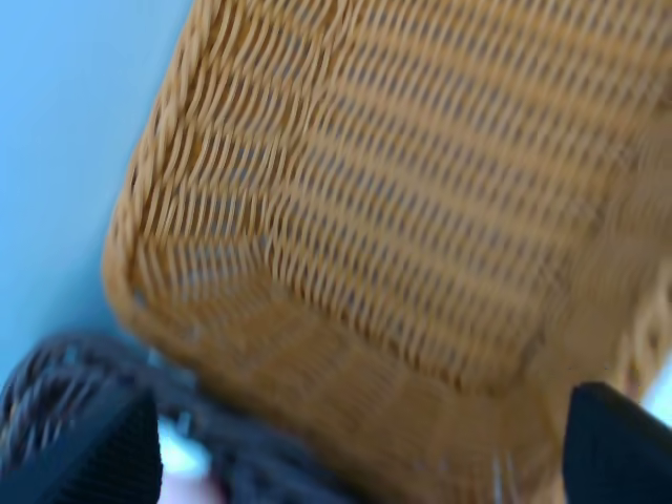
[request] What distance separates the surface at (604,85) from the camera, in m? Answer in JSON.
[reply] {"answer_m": 0.221}
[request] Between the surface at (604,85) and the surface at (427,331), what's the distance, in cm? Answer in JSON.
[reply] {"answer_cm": 10.6}
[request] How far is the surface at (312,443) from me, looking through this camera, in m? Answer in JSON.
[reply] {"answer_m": 0.190}
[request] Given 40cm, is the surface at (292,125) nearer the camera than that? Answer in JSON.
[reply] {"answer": true}
